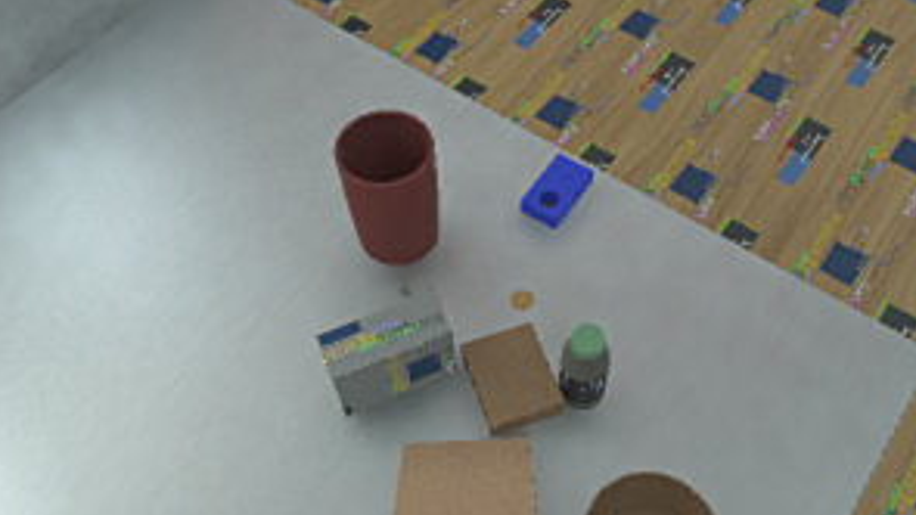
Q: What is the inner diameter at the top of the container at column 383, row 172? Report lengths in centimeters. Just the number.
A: 9
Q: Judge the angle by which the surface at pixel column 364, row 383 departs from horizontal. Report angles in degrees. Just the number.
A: 89
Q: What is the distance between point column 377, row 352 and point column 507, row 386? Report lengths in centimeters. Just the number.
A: 13
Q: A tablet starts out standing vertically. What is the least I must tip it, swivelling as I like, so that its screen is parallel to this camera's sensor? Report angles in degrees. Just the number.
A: 57
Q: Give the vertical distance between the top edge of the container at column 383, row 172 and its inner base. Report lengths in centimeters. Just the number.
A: 14
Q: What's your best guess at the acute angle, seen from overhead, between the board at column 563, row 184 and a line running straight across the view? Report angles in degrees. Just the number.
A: 55
